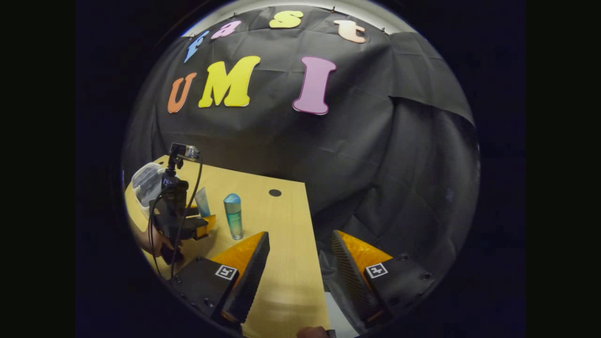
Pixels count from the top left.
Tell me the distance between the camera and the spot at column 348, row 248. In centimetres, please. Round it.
11cm
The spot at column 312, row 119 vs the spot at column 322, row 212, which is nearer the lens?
The spot at column 312, row 119
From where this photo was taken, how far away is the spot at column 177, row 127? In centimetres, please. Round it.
63cm
